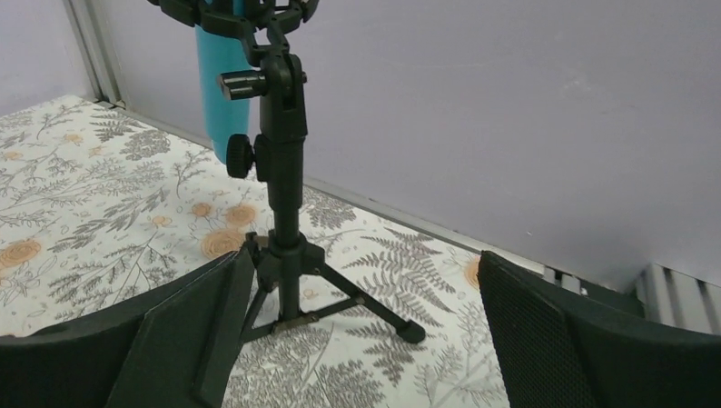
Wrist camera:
Measured from the camera, pixel x=318, y=277 is 13.1 inches away.
Comparing pixel x=568, y=133 and pixel x=88, y=9, the more distant object is pixel x=88, y=9.
The estimated depth of pixel x=479, y=77 from the camera is 14.2 inches.
Pixel x=86, y=163 has a depth from the camera of 16.6 inches.
Pixel x=683, y=186 lies at roughly 13.3 inches from the camera.
Taking depth into account, pixel x=683, y=186 and pixel x=479, y=77 are 8.1 inches apart.
Relative to the camera, pixel x=616, y=298 sits at a depth of 14.4 inches.
